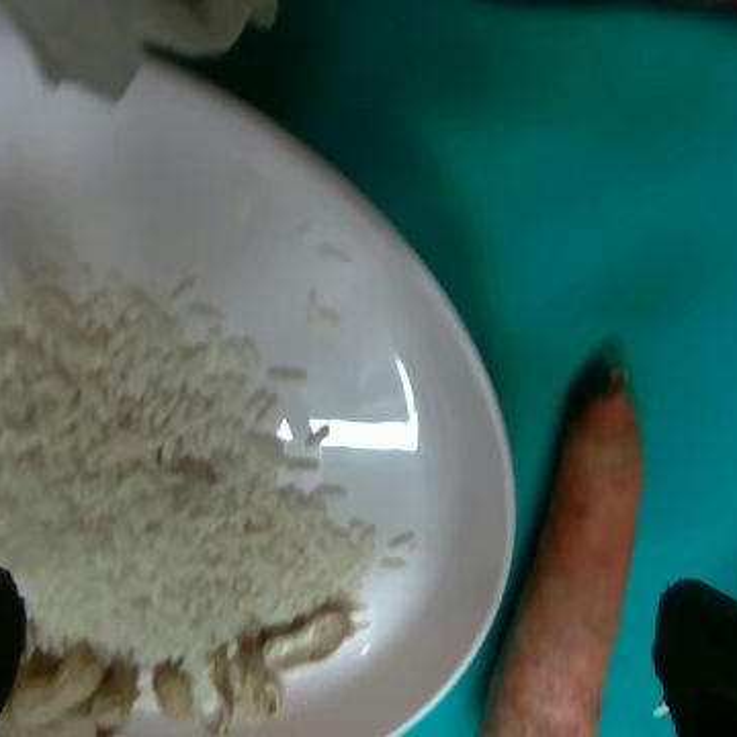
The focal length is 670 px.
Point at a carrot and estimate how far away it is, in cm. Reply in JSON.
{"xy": [551, 676], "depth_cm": 14.2}
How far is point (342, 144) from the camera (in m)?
0.111
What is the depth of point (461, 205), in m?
0.115
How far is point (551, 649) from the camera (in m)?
0.141
